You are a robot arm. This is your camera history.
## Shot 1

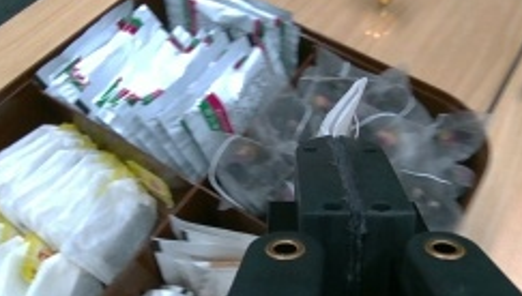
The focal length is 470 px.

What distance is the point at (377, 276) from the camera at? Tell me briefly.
The point at (377, 276) is at a depth of 0.085 m.
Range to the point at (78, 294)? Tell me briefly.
The camera is separated from the point at (78, 294) by 0.245 m.
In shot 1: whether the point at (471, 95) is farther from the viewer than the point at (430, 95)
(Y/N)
Y
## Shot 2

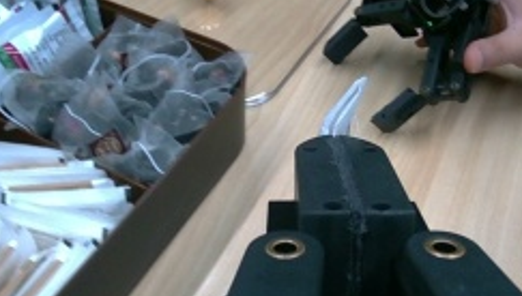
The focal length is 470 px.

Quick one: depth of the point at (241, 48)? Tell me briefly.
From where the picture was taken, the point at (241, 48) is about 0.446 m away.
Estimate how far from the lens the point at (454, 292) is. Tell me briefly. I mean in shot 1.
Measured from the camera, the point at (454, 292) is 0.063 m away.
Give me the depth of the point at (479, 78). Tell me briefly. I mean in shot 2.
The estimated depth of the point at (479, 78) from the camera is 0.431 m.
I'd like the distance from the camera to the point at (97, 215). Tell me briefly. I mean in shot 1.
The point at (97, 215) sits 0.261 m from the camera.
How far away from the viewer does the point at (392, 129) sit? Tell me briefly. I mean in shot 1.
The camera is separated from the point at (392, 129) by 0.257 m.
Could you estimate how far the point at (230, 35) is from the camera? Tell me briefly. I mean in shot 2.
The estimated depth of the point at (230, 35) from the camera is 0.459 m.
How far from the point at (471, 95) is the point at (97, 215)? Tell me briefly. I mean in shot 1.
Measured in 3D, the distance from the point at (97, 215) to the point at (471, 95) is 0.278 m.
